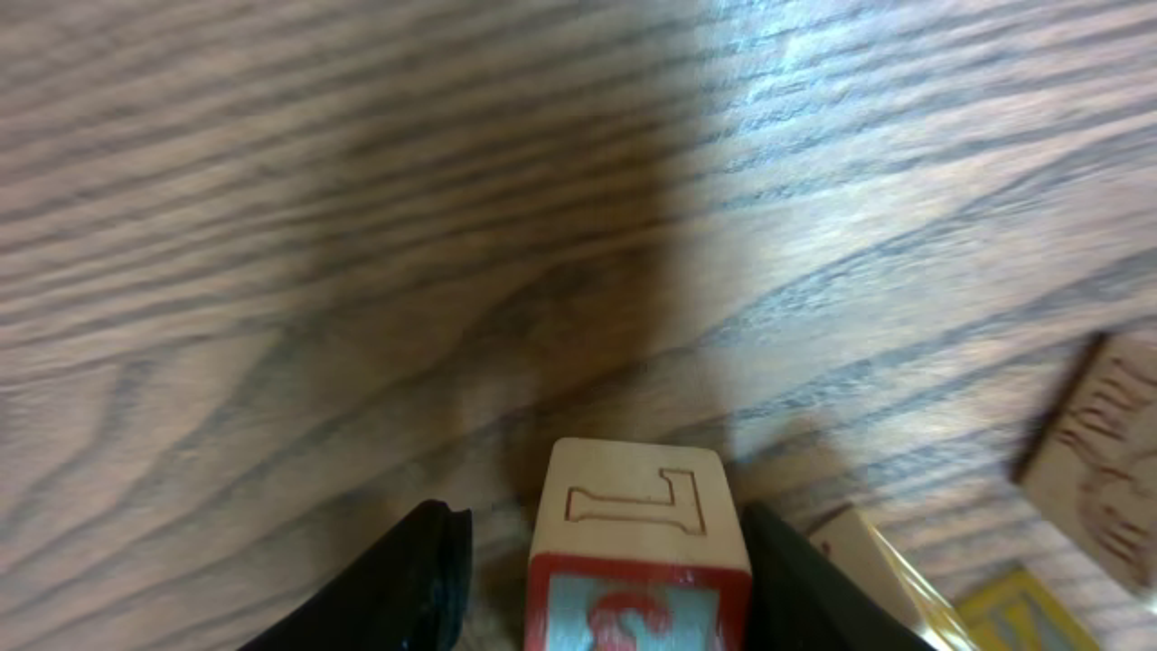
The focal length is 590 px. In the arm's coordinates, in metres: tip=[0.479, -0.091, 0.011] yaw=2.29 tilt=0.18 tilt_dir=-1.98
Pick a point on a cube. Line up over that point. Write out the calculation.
Cube: at (640, 568)
Spot straight below the gripper: (574, 534)
Error right in the picture ≈ 0.009 m
Error up in the picture ≈ 0.008 m, after correcting for the viewing angle (in raw pixels, the point is below the landing spot)
Picture right, in the arm's axes = (cos(yaw), sin(yaw)) = (cos(2.29), sin(2.29)) = (-0.659, 0.752)
Picture up, in the arm's axes = (-sin(yaw), cos(yaw)) = (-0.752, -0.659)
Move = error right × picture right + error up × picture up = 0.009 × (-0.659, 0.752) + 0.008 × (-0.752, -0.659) = (-0.012, 0.001) m
Target = tip + move = (0.479, -0.091) + (-0.012, 0.001) = (0.467, -0.090) m
Distance to move = √((-0.012)² + 0.001²) = 0.012 m
Lined up before the move (within 0.02 m)? 0.012 < 0.02, so yes
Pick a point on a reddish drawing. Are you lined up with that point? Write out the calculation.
Reddish drawing: at (677, 512)
Spot straight below the gripper: (574, 534)
Error right in the picture ≈ 0.015 m
Error up in the picture ≈ 0.009 m
Picture right, in the arm's axes = (cos(yaw), sin(yaw)) = (cos(2.29), sin(2.29)) = (-0.659, 0.752)
Picture up, in the arm's axes = (-sin(yaw), cos(yaw)) = (-0.752, -0.659)
Move = error right × picture right + error up × picture up = 0.015 × (-0.659, 0.752) + 0.009 × (-0.752, -0.659) = (-0.017, 0.005) m
Target = tip + move = (0.479, -0.091) + (-0.017, 0.005) = (0.462, -0.086) m
Distance to move = √((-0.017)² + 0.005²) = 0.018 m
Lined up (within 0.02 m)? 0.018 < 0.02, so yes
